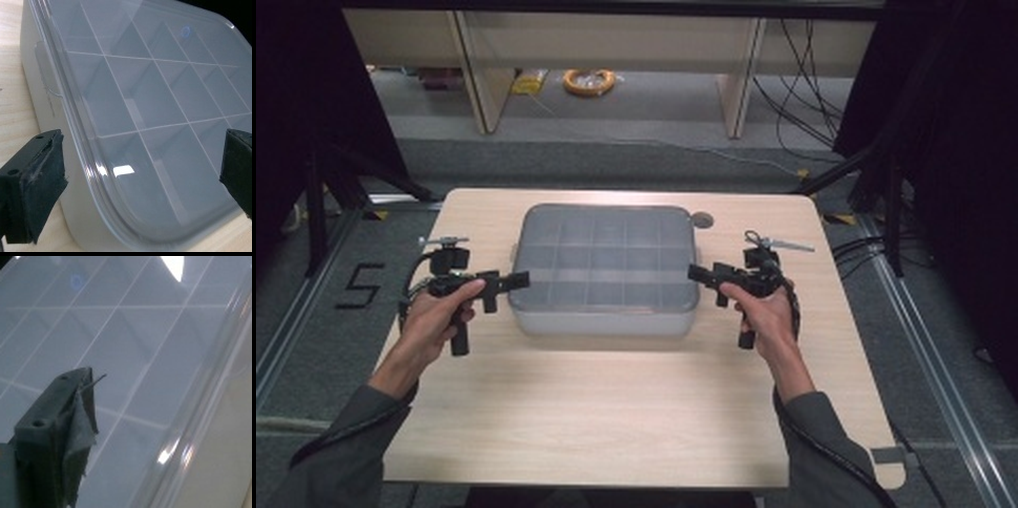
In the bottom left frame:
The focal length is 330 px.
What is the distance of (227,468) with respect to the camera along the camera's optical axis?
0.153m

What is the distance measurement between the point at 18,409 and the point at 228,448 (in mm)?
138

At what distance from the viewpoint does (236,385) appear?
0.483 feet

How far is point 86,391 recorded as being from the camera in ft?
0.298

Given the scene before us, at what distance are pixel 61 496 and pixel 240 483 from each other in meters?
0.120

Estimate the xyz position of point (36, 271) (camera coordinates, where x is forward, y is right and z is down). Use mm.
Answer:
(335, -89, -111)

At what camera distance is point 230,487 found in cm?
15.8

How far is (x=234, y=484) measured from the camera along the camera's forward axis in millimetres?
162

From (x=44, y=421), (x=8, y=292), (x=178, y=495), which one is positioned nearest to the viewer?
(x=44, y=421)

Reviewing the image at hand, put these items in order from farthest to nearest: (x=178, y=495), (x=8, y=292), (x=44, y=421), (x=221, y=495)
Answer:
(x=8, y=292)
(x=221, y=495)
(x=178, y=495)
(x=44, y=421)

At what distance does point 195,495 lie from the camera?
13.5 centimetres

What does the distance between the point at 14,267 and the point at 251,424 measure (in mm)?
313

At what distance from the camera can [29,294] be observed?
314mm

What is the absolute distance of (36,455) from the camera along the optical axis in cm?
7.1

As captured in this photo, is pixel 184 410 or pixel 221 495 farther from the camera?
pixel 221 495

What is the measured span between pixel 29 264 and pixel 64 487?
0.326 meters

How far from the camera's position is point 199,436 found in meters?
0.124

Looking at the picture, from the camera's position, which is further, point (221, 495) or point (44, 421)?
point (221, 495)

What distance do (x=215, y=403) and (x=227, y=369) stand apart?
15 millimetres

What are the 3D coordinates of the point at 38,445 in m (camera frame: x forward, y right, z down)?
(0.071, -0.018, 0.013)

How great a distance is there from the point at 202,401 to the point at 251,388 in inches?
1.87

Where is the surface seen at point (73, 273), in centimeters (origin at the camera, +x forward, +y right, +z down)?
(29.5, -4.7, -9.7)

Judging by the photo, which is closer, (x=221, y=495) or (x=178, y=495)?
(x=178, y=495)
